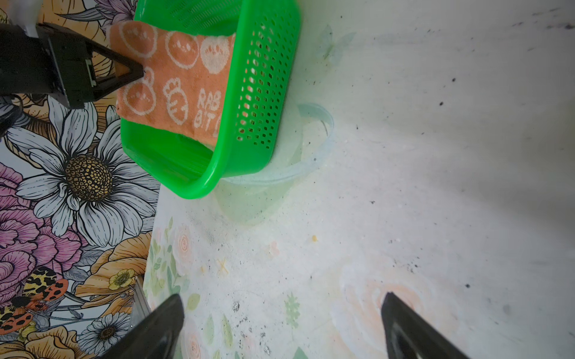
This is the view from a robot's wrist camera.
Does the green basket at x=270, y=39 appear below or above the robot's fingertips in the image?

above

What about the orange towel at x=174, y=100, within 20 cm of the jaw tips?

no

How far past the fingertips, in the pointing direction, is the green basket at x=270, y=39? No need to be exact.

16 cm

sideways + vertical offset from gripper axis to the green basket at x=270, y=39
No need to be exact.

left by 1 cm, up by 12 cm

